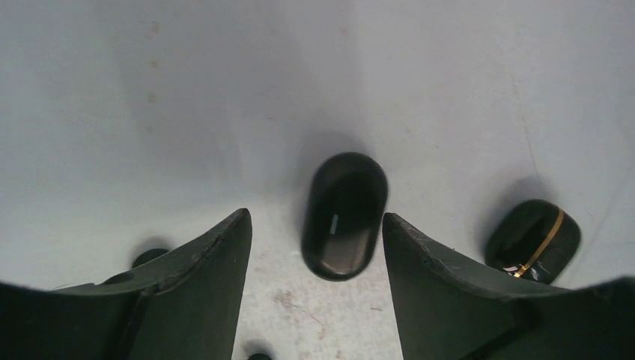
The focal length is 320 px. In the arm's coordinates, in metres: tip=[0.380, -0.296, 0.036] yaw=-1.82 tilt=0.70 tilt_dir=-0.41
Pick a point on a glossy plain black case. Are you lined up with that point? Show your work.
Glossy plain black case: at (349, 187)
Spot straight below the gripper: (313, 215)
Gap right in the image ≈ 0.017 m
Gap up in the image ≈ 0.014 m
Image right, in the arm's axes = (cos(yaw), sin(yaw)) = (cos(-1.82), sin(-1.82)) = (-0.247, -0.969)
Image up, in the arm's axes = (-sin(yaw), cos(yaw)) = (0.969, -0.247)
Move = gap right * image right + gap up * image up = 0.017 * (-0.247, -0.969) + 0.014 * (0.969, -0.247) = (0.009, -0.020) m
Goal = tip + move = (0.380, -0.296) + (0.009, -0.020) = (0.389, -0.316) m
Length of the move = sqrt(0.009^2 + (-0.020)^2) = 0.022 m
Lined up (within 0.02 m)? 0.022 >= 0.02, so no
